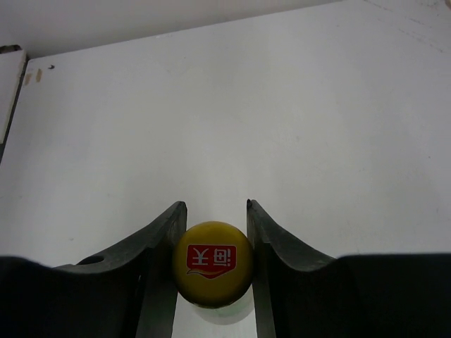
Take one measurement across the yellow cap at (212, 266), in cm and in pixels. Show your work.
Physical span ≈ 3.2 cm
Opposite edges: (212, 221), (212, 307)
Span in pixels = 307 - 221 = 86 px
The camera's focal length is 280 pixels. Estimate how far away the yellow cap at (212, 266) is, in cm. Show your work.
Distance = focal length · physical span / span in pixels = 280 · 3.2 / 86 = 10.4 cm
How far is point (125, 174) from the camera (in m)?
0.35
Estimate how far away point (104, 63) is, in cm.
44.2
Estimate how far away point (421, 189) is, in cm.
29.9
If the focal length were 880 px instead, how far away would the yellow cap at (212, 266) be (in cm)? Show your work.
Distance = focal length · physical span / span in pixels = 880 · 3.2 / 86 = 32.7 cm
